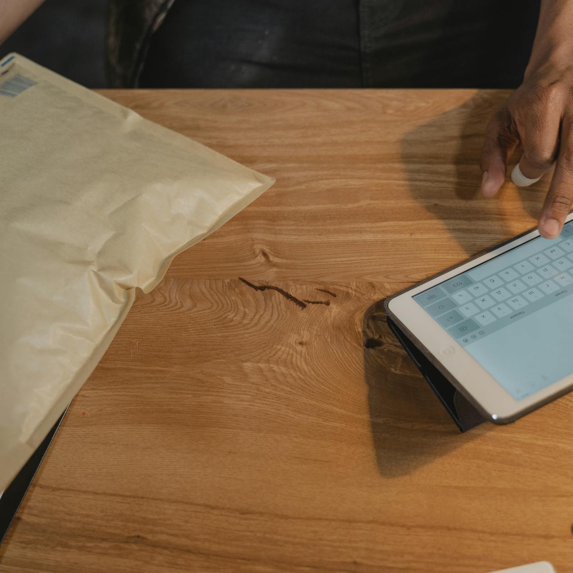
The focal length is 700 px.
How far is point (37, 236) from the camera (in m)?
0.616
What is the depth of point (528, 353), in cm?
59.3
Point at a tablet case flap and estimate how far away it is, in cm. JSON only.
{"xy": [440, 385], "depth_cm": 60.9}
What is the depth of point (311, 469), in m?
0.583
